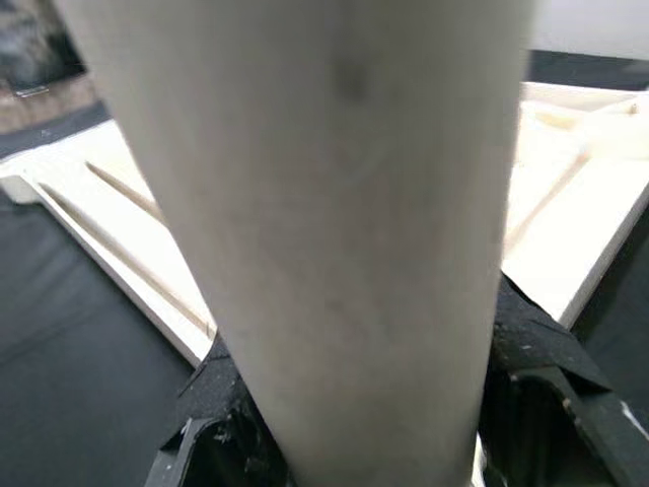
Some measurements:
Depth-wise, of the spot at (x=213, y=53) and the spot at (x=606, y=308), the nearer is the spot at (x=213, y=53).
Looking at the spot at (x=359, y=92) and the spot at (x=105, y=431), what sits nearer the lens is the spot at (x=359, y=92).
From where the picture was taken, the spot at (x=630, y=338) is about 198 millimetres away.
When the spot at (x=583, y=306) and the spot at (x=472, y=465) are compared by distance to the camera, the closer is the spot at (x=472, y=465).
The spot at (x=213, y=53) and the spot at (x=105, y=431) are 191 millimetres apart.
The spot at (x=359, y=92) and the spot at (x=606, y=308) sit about 229 millimetres from each other.
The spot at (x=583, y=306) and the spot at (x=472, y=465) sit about 184 millimetres from each other.
